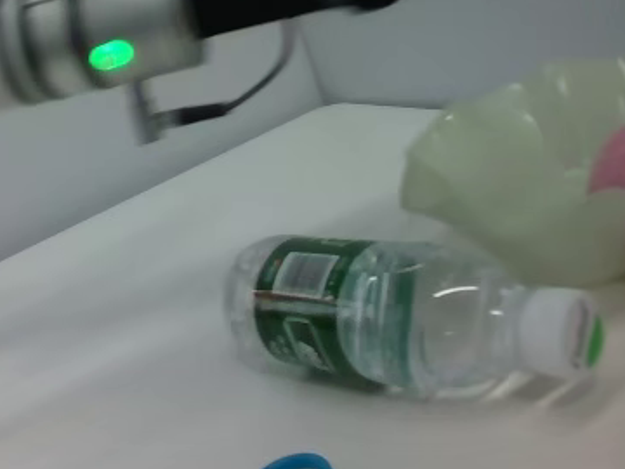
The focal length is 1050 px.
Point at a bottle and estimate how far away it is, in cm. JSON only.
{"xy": [422, 318], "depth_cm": 41.5}
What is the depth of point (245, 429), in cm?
46.2
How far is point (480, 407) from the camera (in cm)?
41.7
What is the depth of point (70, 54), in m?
0.48
